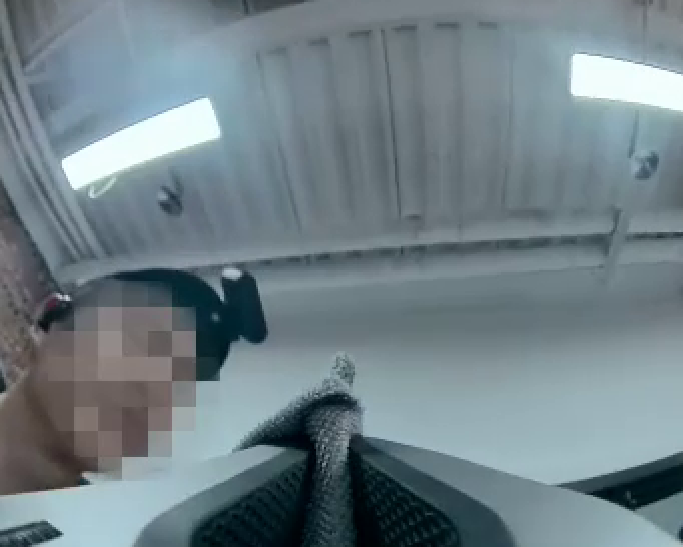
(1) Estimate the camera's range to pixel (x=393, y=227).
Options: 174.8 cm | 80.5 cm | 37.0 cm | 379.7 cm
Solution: 174.8 cm
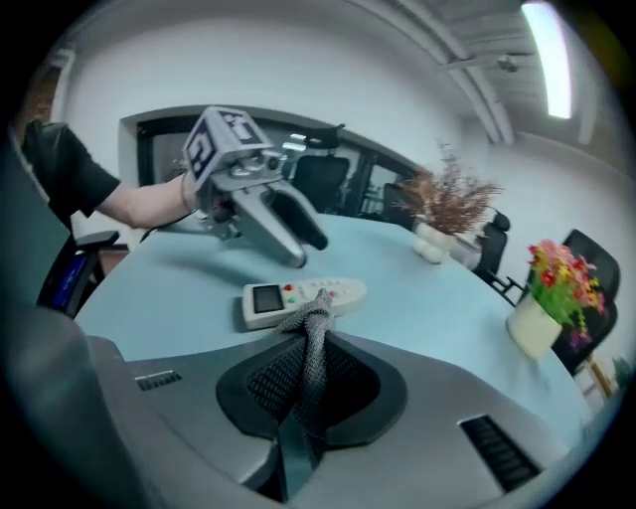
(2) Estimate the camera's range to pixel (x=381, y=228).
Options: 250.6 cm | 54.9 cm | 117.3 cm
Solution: 54.9 cm
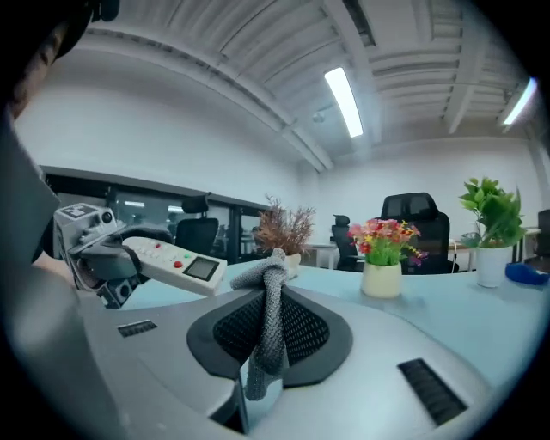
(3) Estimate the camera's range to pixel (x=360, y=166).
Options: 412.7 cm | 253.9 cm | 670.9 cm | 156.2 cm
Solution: 253.9 cm
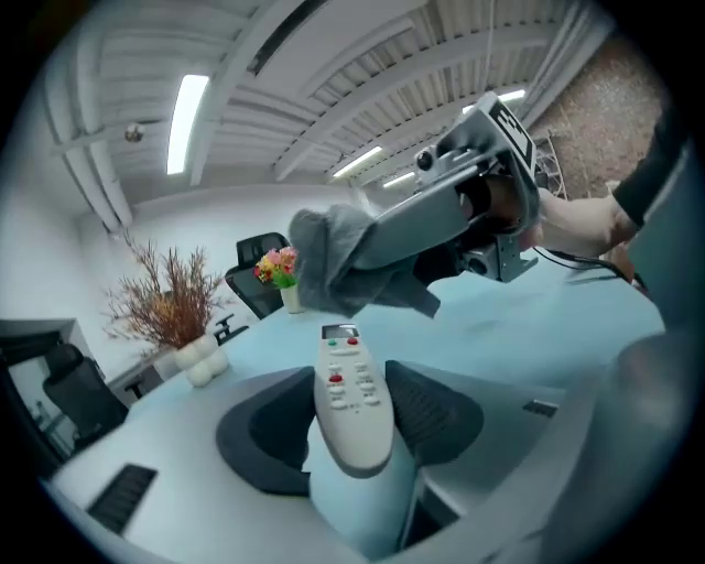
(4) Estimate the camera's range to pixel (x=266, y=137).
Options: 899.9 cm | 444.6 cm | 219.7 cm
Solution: 219.7 cm
